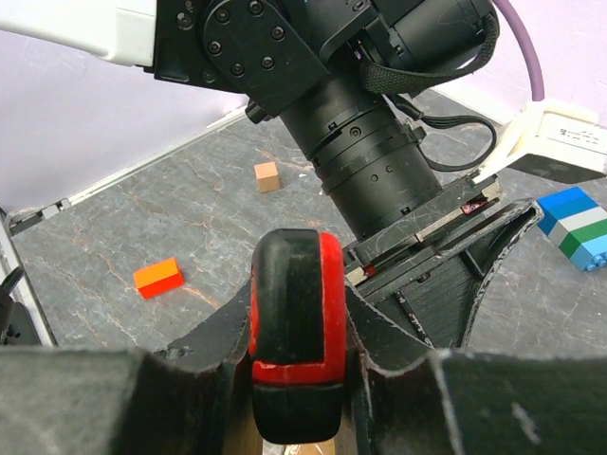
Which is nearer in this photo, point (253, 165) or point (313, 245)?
point (313, 245)

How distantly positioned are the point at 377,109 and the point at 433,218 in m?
0.066

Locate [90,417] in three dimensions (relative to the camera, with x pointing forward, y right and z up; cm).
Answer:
(3.1, -1.6, -1.5)

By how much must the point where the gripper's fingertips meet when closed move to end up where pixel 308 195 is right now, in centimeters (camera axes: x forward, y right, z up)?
(44.0, 0.9, 6.3)

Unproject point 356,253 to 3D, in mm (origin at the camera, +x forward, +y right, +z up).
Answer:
(203, 26, -13)

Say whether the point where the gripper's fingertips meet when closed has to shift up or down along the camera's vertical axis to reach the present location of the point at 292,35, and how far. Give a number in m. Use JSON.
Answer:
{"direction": "up", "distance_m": 0.100}

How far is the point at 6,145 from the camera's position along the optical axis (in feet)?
1.913

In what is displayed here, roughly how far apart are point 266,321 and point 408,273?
5.10 inches

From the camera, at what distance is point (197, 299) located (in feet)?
1.608

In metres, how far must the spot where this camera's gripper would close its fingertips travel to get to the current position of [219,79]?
0.101

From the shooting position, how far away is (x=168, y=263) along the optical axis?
0.495 metres

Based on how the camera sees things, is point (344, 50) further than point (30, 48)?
No

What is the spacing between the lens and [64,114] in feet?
1.997

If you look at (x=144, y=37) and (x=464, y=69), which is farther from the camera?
(x=464, y=69)

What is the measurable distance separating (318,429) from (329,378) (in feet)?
0.034

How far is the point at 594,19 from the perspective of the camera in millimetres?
528

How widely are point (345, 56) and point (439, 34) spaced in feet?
0.153

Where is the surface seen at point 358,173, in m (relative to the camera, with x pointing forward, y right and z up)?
(0.216, 0.029, 0.028)

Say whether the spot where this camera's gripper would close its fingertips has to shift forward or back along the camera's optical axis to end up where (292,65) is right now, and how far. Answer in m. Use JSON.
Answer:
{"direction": "forward", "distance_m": 0.035}

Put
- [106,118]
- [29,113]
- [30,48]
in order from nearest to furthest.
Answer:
[30,48]
[29,113]
[106,118]

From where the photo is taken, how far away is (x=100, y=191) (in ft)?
2.120

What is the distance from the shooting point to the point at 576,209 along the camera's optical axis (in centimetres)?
50.5

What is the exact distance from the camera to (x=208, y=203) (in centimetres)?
59.1

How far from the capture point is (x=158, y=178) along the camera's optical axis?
0.631 meters

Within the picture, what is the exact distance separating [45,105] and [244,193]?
311 millimetres

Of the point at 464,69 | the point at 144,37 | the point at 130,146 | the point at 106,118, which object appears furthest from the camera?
the point at 130,146
